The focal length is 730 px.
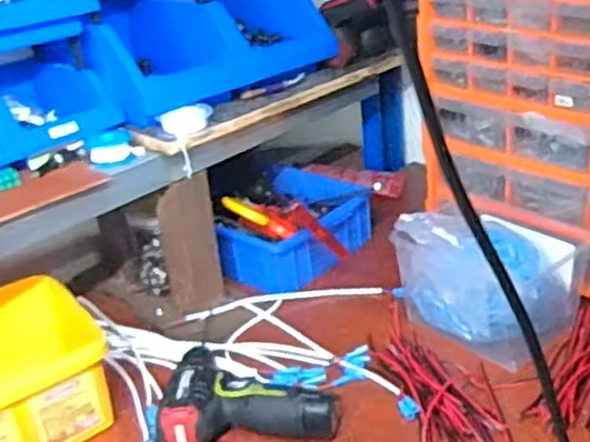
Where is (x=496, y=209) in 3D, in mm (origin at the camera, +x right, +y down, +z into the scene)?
(257, -15, 906)

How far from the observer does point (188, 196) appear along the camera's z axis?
85.9 cm

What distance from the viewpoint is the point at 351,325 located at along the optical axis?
34.67 inches

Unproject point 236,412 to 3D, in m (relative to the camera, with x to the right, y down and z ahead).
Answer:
(-0.055, 0.188, 0.723)

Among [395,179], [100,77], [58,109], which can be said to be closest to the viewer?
[100,77]

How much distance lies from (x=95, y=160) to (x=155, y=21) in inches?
10.36

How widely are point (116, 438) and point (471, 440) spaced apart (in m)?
0.363

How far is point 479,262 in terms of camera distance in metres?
0.746

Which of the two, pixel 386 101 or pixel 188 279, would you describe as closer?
pixel 188 279

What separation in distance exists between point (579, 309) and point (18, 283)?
63.7 cm

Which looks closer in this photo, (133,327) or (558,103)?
(558,103)

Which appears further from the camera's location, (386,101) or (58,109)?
(386,101)

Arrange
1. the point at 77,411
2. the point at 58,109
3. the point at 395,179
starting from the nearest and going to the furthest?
the point at 77,411
the point at 58,109
the point at 395,179

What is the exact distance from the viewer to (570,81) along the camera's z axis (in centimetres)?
77.8

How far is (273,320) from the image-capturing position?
0.915m

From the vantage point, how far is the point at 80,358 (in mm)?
744

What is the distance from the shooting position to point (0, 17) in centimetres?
75.5

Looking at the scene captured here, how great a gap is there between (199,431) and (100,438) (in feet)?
0.405

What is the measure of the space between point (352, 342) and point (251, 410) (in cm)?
17.5

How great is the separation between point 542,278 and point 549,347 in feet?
0.275

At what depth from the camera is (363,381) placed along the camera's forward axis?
79.6cm

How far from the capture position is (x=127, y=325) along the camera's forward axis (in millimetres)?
938

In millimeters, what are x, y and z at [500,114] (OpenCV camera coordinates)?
(251, -129, 867)
